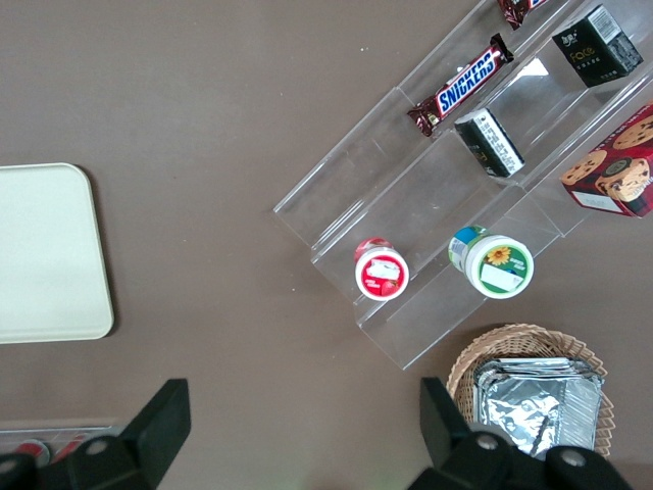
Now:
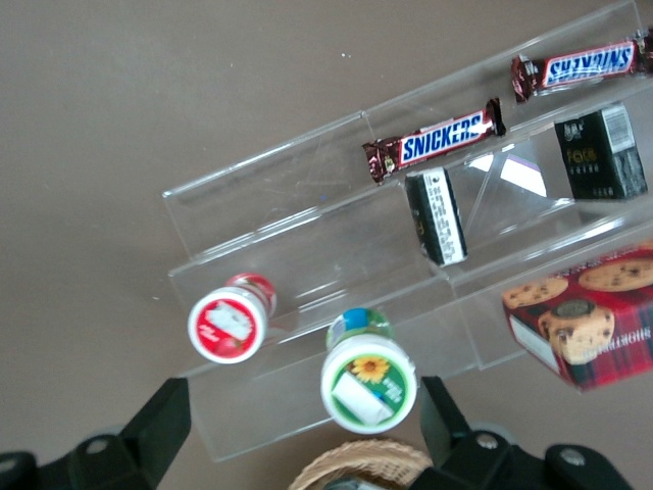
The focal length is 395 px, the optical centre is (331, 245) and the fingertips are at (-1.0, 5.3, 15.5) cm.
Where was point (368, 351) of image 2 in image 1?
[493, 246]
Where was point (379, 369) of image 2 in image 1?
[504, 253]
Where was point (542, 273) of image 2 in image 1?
[582, 152]
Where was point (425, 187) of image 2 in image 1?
[478, 126]
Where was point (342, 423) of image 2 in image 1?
[493, 296]
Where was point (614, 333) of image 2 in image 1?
[650, 170]
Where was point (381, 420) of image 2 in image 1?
[517, 284]
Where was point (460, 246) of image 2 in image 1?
[517, 157]
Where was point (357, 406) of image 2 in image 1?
[499, 282]
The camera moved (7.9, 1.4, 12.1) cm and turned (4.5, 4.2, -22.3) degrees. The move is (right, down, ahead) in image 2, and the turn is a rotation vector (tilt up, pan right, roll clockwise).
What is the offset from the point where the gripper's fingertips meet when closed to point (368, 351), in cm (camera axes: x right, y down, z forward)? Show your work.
Match in image 1: (493, 246)
Lens distortion: small
Without the rotation = (493, 246) rotated by (-4.5, -4.2, 22.3) degrees = (444, 331)
Shift in x = 444 - 368 = 76 px
Pixels from centre = 444 - 331 = 113 px
Depth = (focal length × move right - pixels from centre × move ahead) / shift = (395 × 7.9 - 113 × 12.1) / 76 = (3120.5 - 1367.3) / 76 = 1753.2 / 76 = 23.1 cm
Right of the camera = (x - centre x) × depth / focal length = (368 - 331) × 23.1 / 395 = 2.2 cm
Down from the camera = (y - centre y) × depth / focal length = (351 - 245) × 23.1 / 395 = 6.2 cm
Offset = (right, down, depth) - fingertips = (2.2, 6.2, 23.1) - (-1.0, 5.3, 15.5) = (3.2, 0.9, 7.6) cm
Is that point where the fingertips would close? no
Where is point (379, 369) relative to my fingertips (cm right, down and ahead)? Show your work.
Match in image 1: (504, 253)
Lens distortion: small
Without the rotation = (504, 253) rotated by (-4.5, -4.2, 22.3) degrees = (451, 341)
Shift in x = 451 - 379 = 72 px
Pixels from centre = 451 - 331 = 120 px
Depth = (focal length × move right - pixels from centre × move ahead) / shift = (395 × 7.9 - 120 × 12.1) / 72 = (3120.5 - 1452) / 72 = 1668.5 / 72 = 23.2 cm
Right of the camera = (x - centre x) × depth / focal length = (379 - 331) × 23.2 / 395 = 2.8 cm
Down from the camera = (y - centre y) × depth / focal length = (369 - 245) × 23.2 / 395 = 7.3 cm
Offset = (right, down, depth) - fingertips = (2.8, 7.3, 23.2) - (-1.0, 5.3, 15.5) = (3.8, 2.0, 7.7) cm
Is that point where the fingertips would close? no
